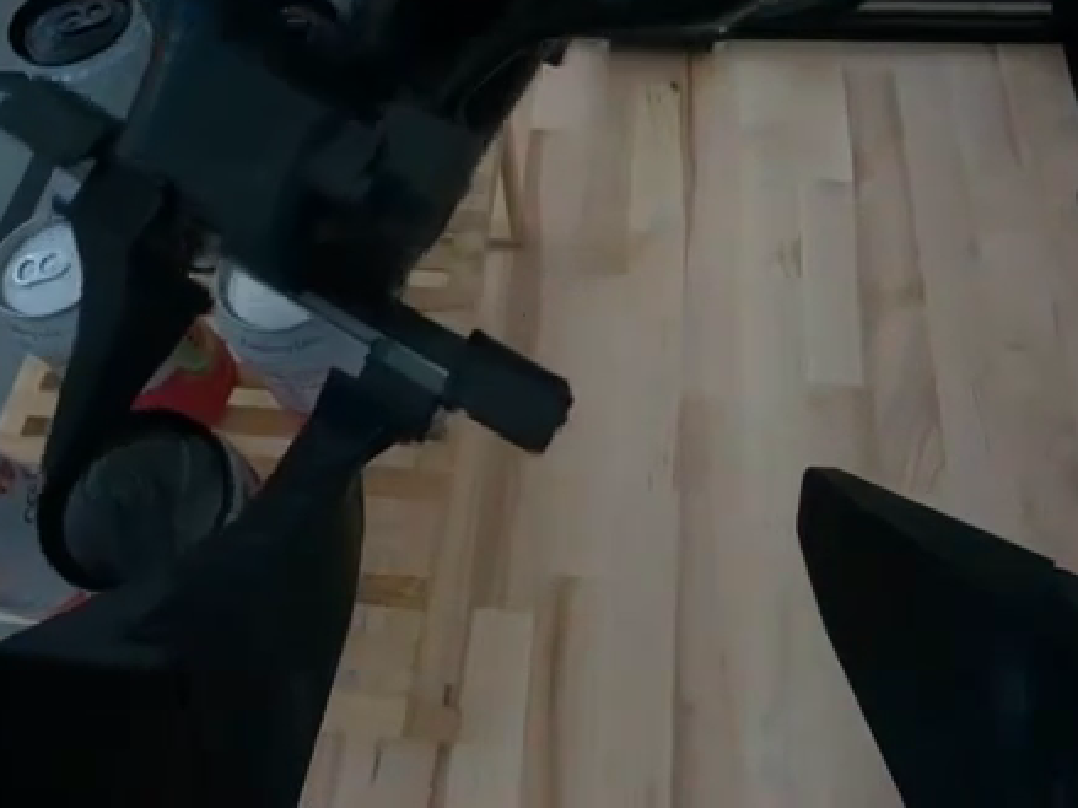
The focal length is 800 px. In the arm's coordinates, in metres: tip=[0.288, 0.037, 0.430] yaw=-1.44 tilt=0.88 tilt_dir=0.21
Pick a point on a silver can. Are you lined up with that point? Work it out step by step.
Silver can: at (77, 25)
Where the gripper would land if lowered vertically: (612, 763)
Gap right in the image ~ -0.217 m
Gap up in the image ~ 0.266 m
Image right, in the arm's axes = (cos(yaw), sin(yaw)) = (cos(-1.44), sin(-1.44)) = (0.130, -0.991)
Image up, in the arm's axes = (-sin(yaw), cos(yaw)) = (0.991, 0.130)
Move = gap right * image right + gap up * image up = -0.217 * (0.130, -0.991) + 0.266 * (0.991, 0.130) = (0.235, 0.250) m
Target = tip + move = (0.288, 0.037) + (0.235, 0.250) = (0.523, 0.287) m
Length of the move = sqrt(0.235**2 + 0.250**2) = 0.343 m
Lined up (within 0.02 m)? 0.343 >= 0.02, so no
